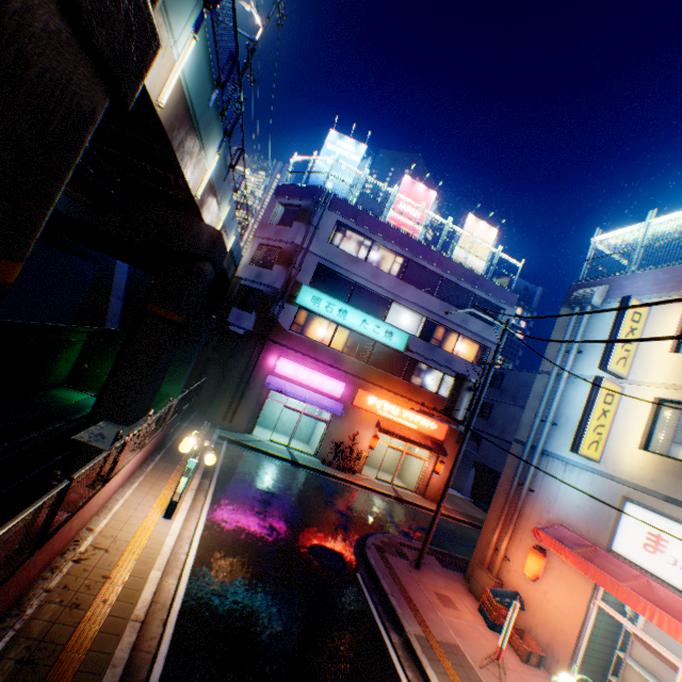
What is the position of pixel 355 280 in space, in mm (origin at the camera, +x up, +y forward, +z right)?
(3884, 22000, 928)

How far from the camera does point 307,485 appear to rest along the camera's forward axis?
16.8m

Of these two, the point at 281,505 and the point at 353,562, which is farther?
the point at 281,505

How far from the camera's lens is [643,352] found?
35.2 ft

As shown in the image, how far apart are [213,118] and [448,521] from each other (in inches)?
911

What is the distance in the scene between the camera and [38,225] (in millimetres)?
4809

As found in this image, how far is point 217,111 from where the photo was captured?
1109cm

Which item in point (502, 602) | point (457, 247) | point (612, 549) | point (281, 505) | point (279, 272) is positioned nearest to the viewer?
point (612, 549)

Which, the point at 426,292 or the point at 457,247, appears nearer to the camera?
the point at 426,292

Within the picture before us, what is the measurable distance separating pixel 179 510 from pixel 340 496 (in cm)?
925

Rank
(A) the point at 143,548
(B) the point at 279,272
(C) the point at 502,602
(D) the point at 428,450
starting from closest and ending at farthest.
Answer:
(A) the point at 143,548
(C) the point at 502,602
(B) the point at 279,272
(D) the point at 428,450

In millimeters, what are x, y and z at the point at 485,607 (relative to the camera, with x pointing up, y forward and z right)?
(-8623, 11016, 4664)

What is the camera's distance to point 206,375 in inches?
851

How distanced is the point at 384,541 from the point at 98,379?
4026 centimetres

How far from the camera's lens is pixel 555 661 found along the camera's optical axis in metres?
9.50

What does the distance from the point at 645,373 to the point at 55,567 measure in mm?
15532

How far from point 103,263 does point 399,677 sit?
49911mm

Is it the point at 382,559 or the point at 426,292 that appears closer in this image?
the point at 382,559

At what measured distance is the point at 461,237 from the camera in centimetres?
2583

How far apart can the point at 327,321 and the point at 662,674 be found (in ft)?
62.2

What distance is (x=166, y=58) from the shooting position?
7.30 m

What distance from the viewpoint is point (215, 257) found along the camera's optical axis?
16.1 meters

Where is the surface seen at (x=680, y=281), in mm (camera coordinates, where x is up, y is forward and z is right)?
(1839, 10602, 10552)
